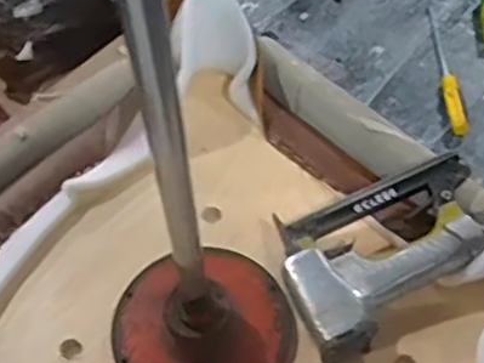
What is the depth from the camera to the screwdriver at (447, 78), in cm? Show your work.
Opposite edges: (428, 7), (463, 136)
Actual span parallel to the image plane: about 22.8 cm
Span in pixels = sqrt((463 - 428)^2 + (136 - 7)^2) = 134 px
Focal length: about 720 px
Depth = focal length * actual span / span in pixels = 720 * 22.8 / 134 = 122.5 cm
